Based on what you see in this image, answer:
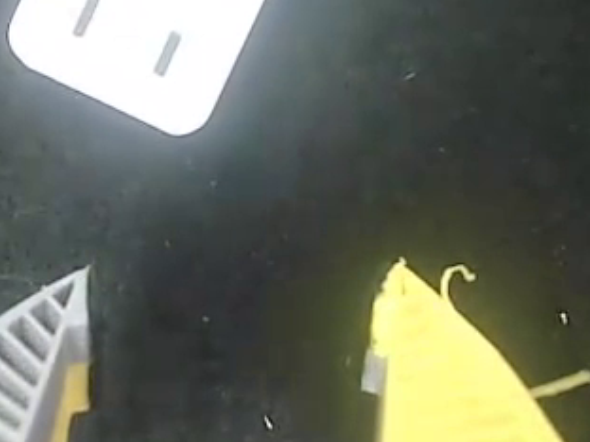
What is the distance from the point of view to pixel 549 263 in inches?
5.81

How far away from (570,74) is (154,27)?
7.0 cm

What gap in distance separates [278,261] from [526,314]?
4.2 cm

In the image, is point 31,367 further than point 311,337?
No

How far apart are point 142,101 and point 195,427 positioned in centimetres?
5.8

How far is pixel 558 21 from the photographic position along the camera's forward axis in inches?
5.58

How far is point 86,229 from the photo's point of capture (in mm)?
134

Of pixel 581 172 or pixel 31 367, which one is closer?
pixel 31 367

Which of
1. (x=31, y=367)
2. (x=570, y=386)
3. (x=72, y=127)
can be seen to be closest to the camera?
(x=31, y=367)

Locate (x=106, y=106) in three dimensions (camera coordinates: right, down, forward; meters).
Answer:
(-0.029, -0.018, 0.131)

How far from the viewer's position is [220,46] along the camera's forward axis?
0.367 feet

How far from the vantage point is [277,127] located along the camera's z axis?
13.6cm

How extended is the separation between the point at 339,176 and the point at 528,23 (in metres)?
0.038

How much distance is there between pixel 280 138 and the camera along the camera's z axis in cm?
13.7

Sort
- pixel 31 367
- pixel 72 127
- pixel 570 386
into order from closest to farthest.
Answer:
1. pixel 31 367
2. pixel 72 127
3. pixel 570 386

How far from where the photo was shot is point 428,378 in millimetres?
112

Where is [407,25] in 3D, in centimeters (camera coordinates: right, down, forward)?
(1.8, -3.1, 13.7)

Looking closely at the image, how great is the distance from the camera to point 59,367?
0.365 ft

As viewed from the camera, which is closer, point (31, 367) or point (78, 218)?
point (31, 367)

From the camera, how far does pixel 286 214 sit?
0.139 metres

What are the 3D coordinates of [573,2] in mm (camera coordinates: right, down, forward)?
(44, -35, 142)

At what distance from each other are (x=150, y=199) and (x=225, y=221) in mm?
13
